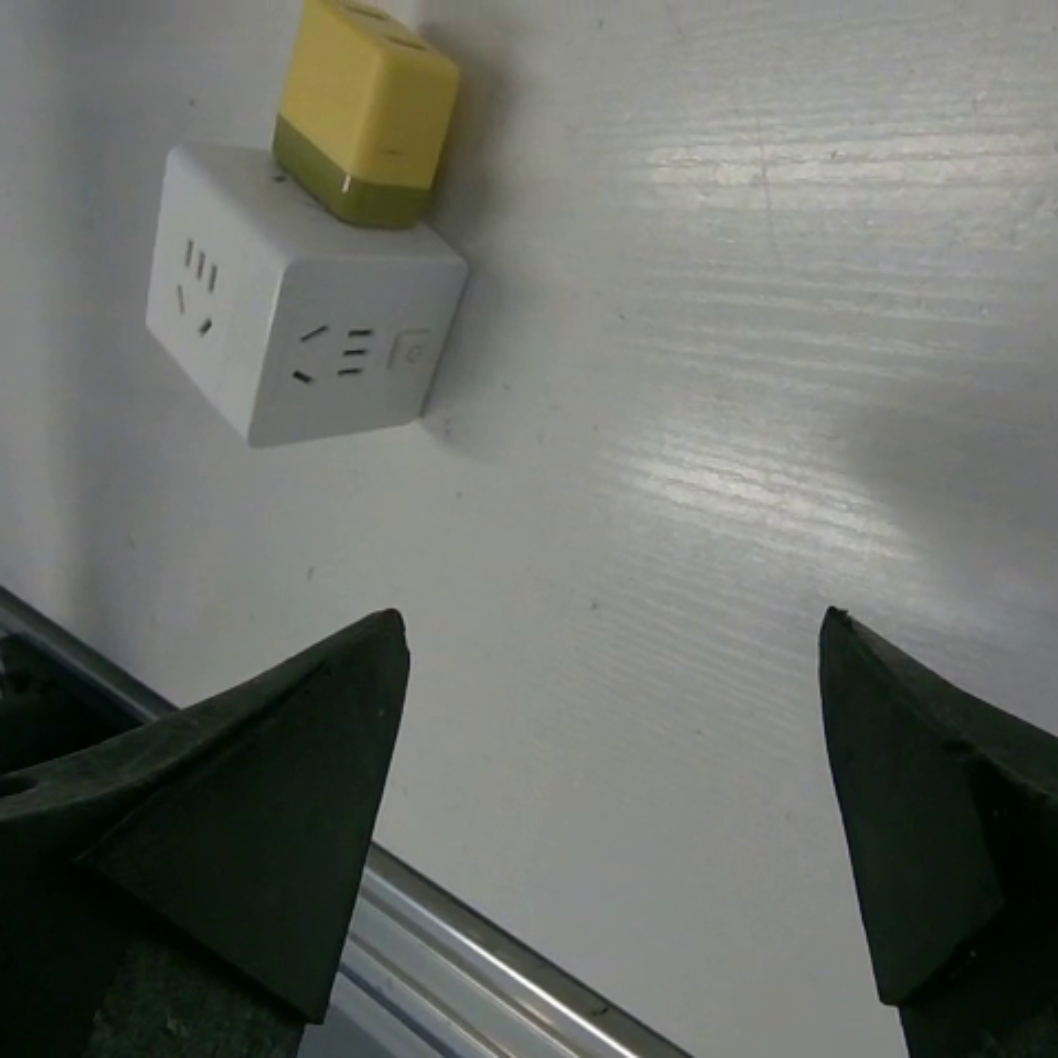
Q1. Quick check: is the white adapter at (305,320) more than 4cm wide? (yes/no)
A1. Yes.

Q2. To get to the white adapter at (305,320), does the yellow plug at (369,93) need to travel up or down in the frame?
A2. down

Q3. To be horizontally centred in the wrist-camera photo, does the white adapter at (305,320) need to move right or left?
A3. right

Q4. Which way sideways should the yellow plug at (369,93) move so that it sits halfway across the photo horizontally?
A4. right

